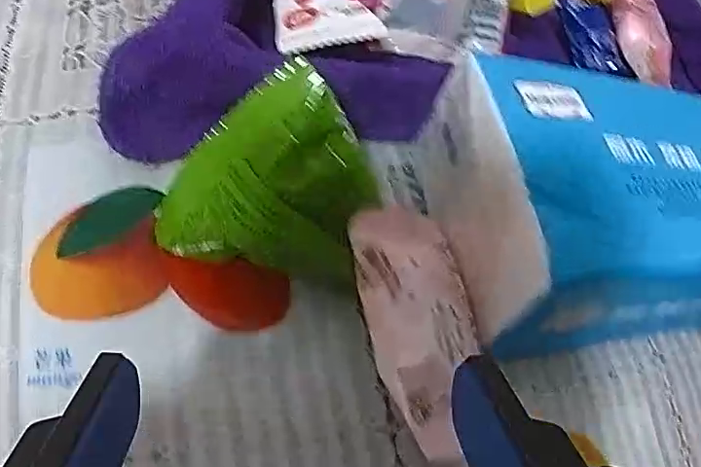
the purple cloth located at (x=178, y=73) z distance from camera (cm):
19
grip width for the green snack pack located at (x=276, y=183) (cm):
5
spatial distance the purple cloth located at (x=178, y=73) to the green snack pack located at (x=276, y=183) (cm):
5
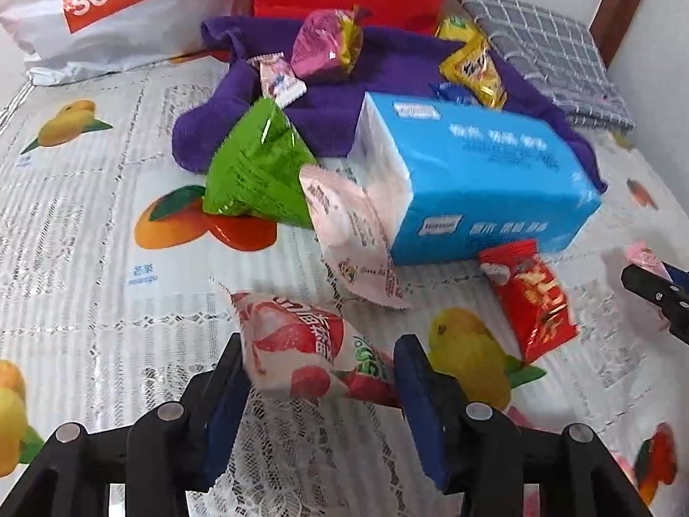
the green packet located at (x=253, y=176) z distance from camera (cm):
18
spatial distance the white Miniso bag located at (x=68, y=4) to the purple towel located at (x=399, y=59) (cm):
36
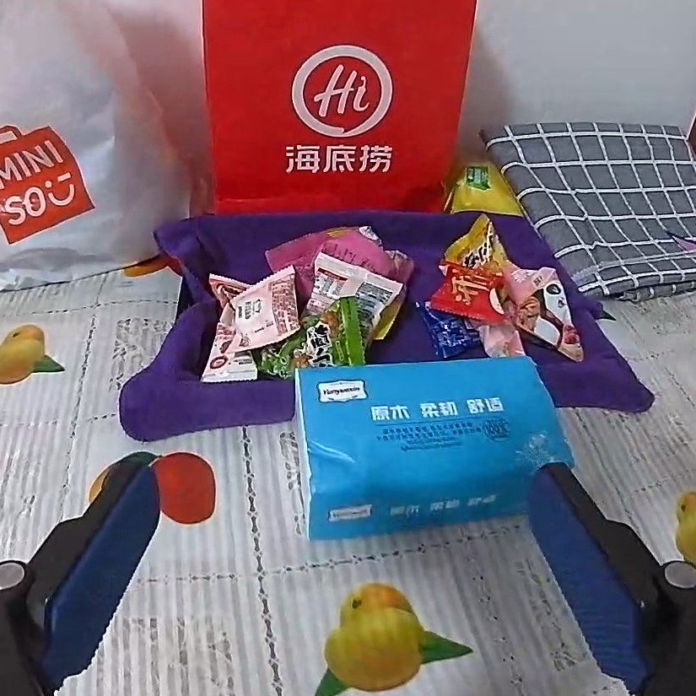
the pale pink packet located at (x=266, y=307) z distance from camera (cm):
35
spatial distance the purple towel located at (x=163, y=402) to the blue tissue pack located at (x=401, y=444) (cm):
15
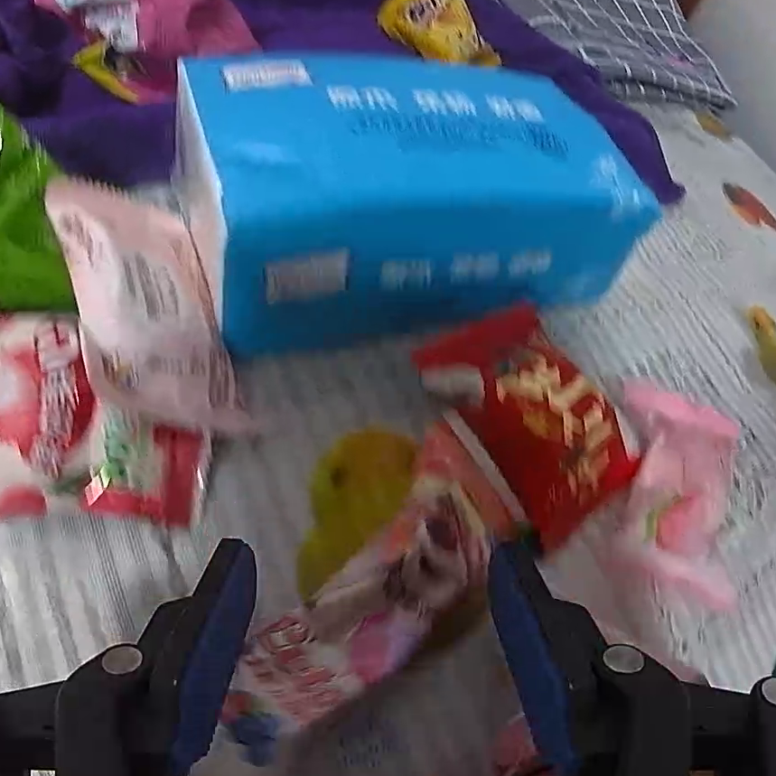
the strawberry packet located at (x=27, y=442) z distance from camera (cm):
12
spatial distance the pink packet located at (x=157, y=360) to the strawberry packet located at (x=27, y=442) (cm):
4
